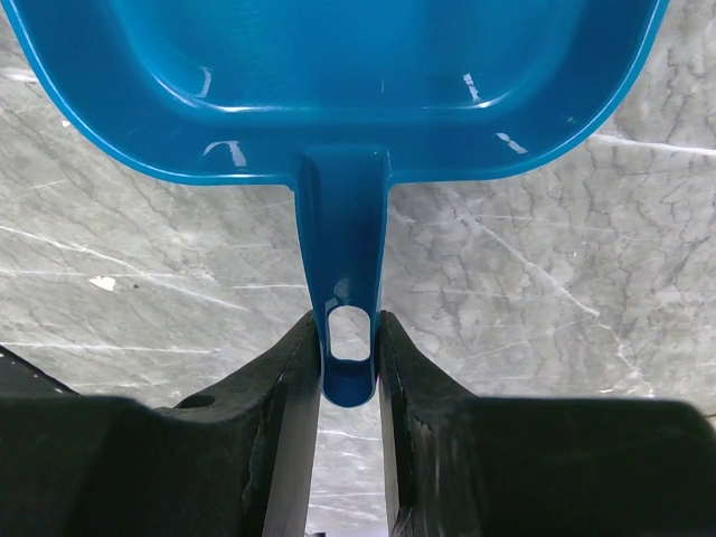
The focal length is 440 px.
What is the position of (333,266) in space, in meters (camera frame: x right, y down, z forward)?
(-0.008, 0.000, 0.111)

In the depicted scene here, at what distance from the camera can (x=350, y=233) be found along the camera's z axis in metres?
0.11

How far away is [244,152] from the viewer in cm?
10.0

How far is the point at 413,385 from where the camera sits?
8.5cm

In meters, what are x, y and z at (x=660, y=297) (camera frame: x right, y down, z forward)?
(0.128, 0.013, 0.190)

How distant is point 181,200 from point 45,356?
0.13m

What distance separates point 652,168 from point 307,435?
0.437 feet

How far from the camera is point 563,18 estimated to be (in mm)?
99

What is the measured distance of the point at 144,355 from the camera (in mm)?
208

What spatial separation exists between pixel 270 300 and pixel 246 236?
0.04 m

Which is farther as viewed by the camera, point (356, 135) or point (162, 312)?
point (162, 312)

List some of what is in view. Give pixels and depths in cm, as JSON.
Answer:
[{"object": "pan", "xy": [337, 68], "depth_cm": 10.5}]

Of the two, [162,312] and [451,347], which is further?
[451,347]

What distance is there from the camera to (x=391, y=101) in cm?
10.9

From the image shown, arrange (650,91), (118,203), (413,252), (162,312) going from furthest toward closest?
(162,312)
(413,252)
(118,203)
(650,91)

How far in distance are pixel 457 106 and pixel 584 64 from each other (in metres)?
0.03

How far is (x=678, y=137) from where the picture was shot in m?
0.13

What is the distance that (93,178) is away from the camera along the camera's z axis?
0.442ft
